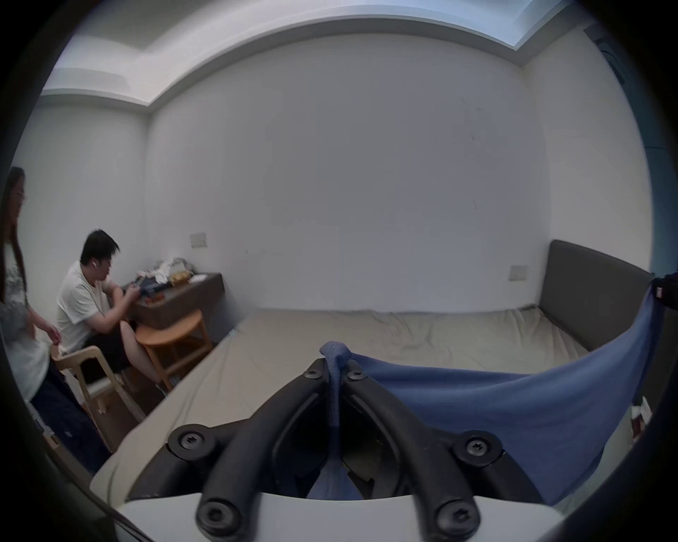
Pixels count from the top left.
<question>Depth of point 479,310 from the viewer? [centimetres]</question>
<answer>I'd estimate 106.6cm.</answer>
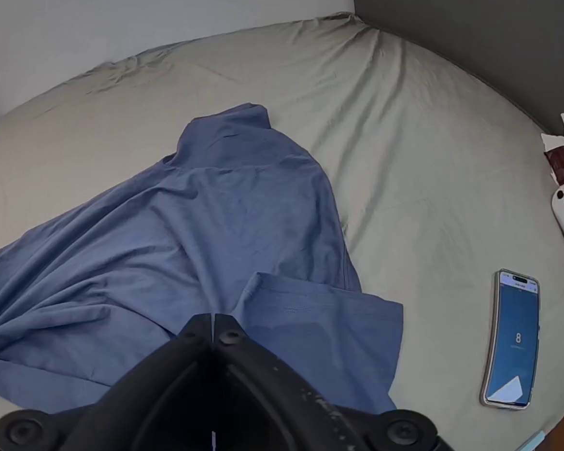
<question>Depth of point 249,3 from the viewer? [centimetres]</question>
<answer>I'd estimate 94.7cm.</answer>
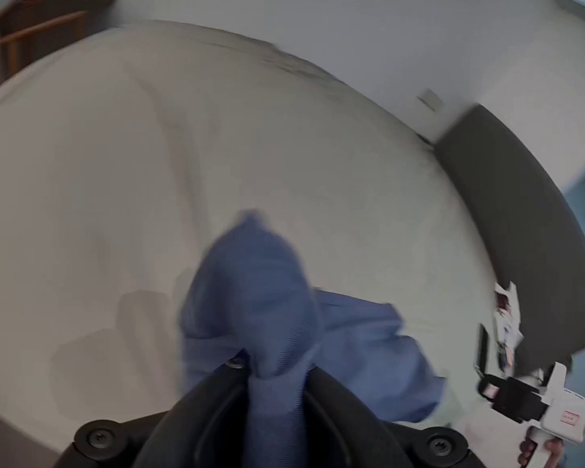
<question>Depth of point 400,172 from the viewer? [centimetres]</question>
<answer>I'd estimate 67.7cm.</answer>
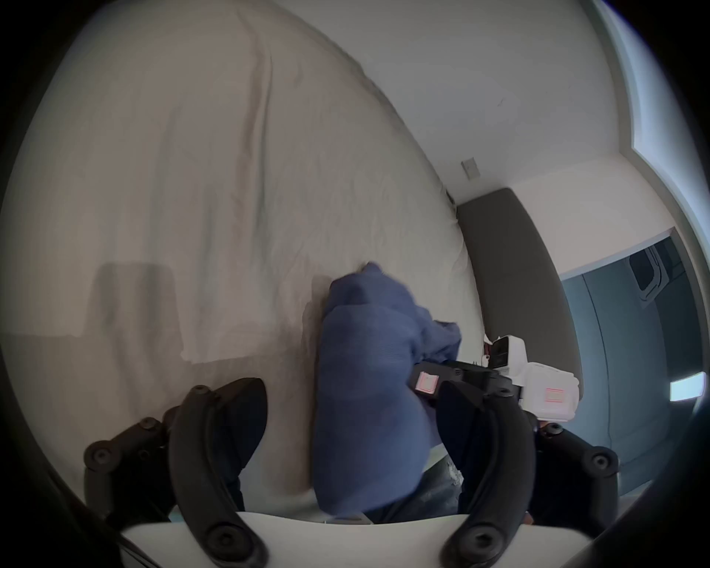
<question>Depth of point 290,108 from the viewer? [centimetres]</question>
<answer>I'd estimate 17.5cm.</answer>
